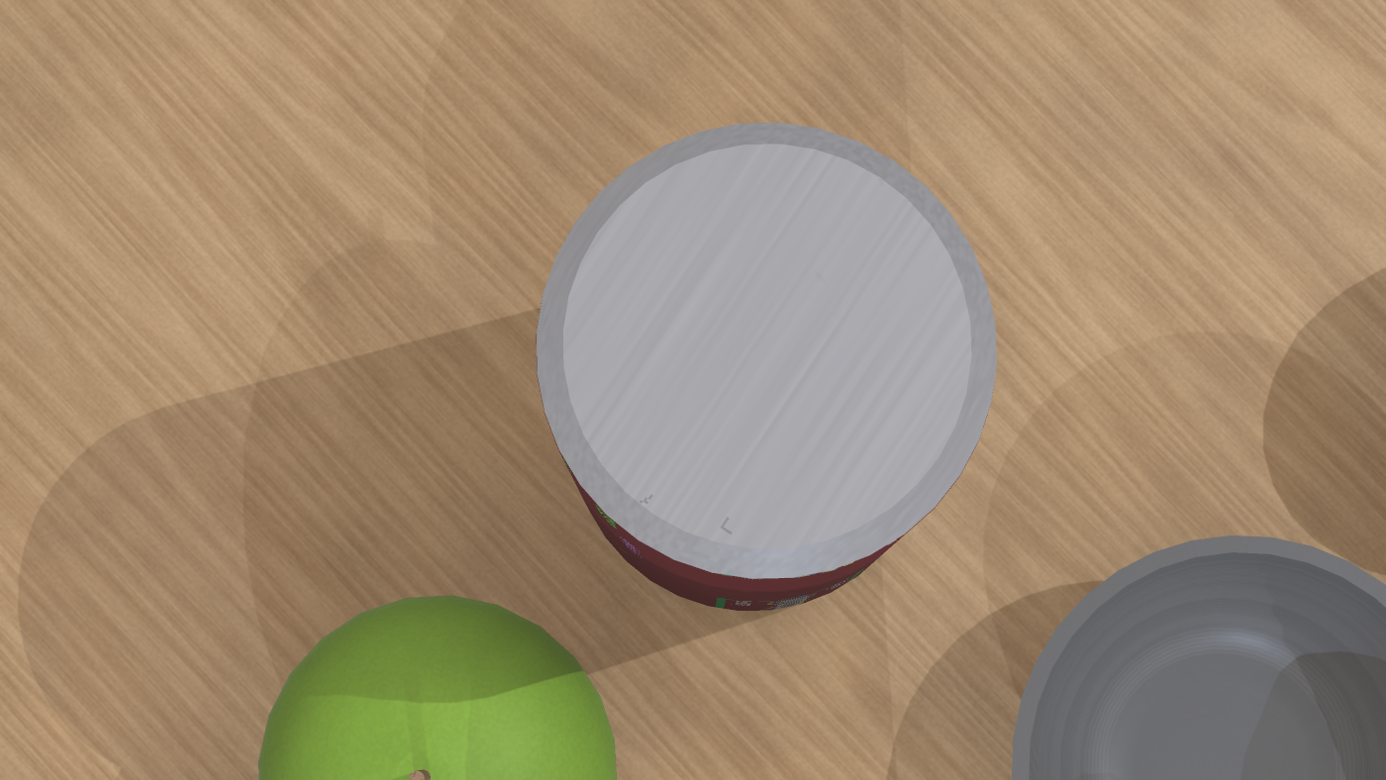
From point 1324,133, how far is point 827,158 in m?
0.161

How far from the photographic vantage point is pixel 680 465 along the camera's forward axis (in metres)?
0.384

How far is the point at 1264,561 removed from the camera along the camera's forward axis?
481 millimetres

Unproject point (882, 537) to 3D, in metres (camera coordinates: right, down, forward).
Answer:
(0.027, 0.021, 0.385)

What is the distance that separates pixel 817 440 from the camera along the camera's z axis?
1.261ft

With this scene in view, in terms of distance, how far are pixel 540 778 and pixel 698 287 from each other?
0.337 feet

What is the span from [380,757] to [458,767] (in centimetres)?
1.3

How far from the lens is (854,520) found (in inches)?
15.07

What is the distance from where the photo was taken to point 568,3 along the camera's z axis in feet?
1.696

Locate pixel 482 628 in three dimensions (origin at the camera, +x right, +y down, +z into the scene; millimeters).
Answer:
(-35, 40, 458)

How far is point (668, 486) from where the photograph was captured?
1.258 feet

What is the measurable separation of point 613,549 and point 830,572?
11.8 centimetres

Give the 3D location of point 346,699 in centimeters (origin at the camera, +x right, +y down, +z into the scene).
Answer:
(-5.7, 5.1, 44.9)

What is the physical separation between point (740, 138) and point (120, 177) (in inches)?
6.60

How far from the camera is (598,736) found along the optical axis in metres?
0.461

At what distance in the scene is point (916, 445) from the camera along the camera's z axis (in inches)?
15.12

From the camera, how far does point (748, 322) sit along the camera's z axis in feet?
1.267

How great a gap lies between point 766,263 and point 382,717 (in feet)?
0.364
